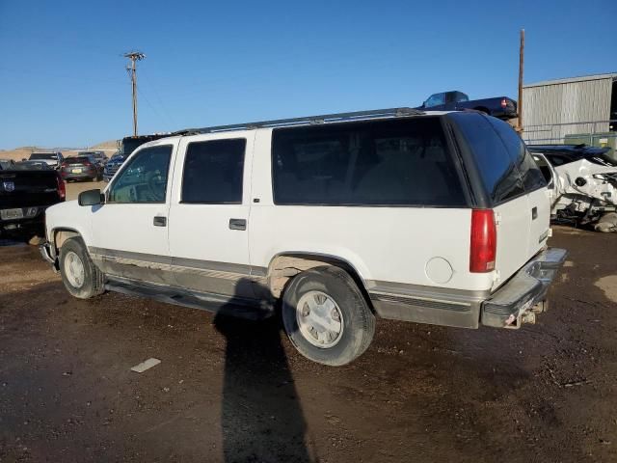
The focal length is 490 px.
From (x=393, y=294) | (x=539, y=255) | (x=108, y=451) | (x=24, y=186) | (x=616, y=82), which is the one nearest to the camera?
(x=108, y=451)

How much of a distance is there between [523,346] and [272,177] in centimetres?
264

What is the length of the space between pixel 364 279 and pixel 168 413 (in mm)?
1649

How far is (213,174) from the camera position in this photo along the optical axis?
4.43m

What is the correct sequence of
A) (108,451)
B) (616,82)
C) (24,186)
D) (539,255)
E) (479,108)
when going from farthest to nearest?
(616,82) > (479,108) > (24,186) > (539,255) > (108,451)

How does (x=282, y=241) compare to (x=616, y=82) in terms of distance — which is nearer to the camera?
(x=282, y=241)

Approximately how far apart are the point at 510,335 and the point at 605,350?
76cm

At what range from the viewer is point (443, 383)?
3.70 meters

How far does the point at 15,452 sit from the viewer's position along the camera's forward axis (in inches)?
115

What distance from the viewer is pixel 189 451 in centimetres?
289

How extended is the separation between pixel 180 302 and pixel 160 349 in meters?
0.48

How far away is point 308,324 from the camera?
3.99m

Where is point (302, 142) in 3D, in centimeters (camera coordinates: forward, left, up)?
(391, 5, 71)

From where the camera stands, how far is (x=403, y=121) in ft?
11.3

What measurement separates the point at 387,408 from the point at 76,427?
2056 millimetres

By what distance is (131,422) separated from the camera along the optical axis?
10.6 ft

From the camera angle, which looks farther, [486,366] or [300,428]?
[486,366]

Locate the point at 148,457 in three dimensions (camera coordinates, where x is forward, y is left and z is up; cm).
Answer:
(285, 93, -132)

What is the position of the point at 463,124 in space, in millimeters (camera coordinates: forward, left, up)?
(3379, -1069, 736)

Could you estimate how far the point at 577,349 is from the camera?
4.18 metres

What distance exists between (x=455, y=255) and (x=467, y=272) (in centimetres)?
13

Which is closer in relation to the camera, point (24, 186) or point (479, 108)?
point (24, 186)

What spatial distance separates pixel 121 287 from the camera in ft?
17.6
